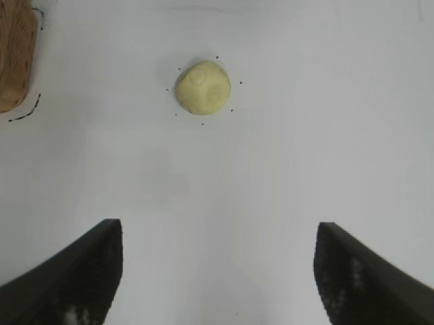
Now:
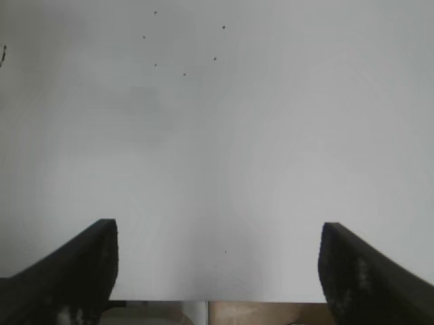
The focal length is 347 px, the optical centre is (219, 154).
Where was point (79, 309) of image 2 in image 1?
on the gripper
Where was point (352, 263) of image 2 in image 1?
on the gripper
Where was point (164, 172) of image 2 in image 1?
[176, 225]
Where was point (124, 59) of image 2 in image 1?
[145, 116]
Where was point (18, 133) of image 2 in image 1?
[39, 182]
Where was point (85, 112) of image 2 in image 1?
[104, 163]
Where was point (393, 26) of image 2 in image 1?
[397, 92]
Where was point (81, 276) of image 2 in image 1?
on the gripper
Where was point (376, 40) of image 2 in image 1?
[382, 104]
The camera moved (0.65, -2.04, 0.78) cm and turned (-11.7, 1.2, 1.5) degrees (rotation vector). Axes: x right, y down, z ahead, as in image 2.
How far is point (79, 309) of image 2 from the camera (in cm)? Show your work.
Match in image 1: it moves with the camera, so can't triangulate
Depth ≈ 9.2 cm
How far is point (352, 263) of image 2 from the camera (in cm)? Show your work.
Match in image 1: it moves with the camera, so can't triangulate
Depth ≈ 9.7 cm
